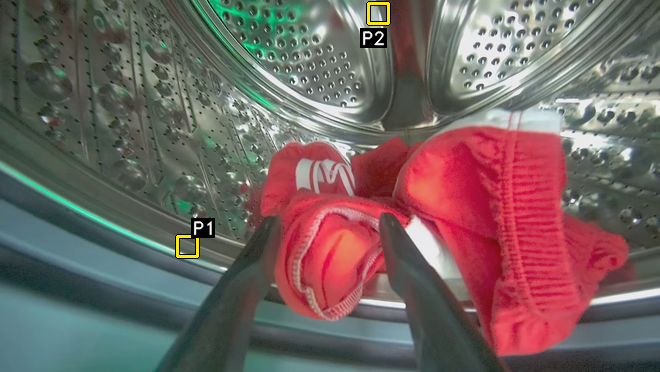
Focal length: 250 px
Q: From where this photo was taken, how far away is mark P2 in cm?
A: 27.8 cm
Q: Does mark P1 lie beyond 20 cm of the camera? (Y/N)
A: N
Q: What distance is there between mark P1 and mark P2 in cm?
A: 30.8 cm
